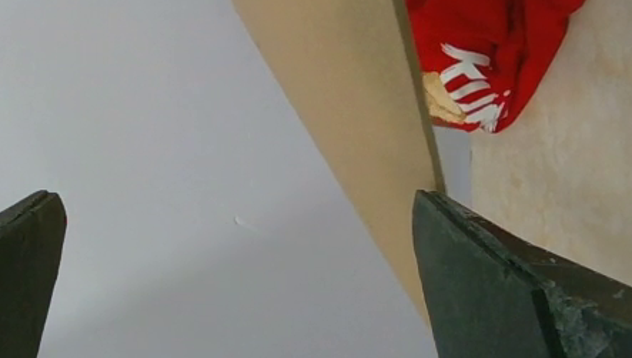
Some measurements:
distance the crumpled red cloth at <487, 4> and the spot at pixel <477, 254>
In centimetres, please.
around 42.7 cm
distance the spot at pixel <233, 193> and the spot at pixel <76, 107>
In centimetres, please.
around 19.2 cm
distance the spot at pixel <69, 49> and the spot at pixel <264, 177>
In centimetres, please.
around 25.0 cm
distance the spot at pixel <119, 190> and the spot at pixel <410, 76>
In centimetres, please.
around 56.8 cm
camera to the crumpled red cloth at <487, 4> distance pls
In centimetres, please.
around 50.2 cm
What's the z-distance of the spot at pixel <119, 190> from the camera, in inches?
around 25.6 in
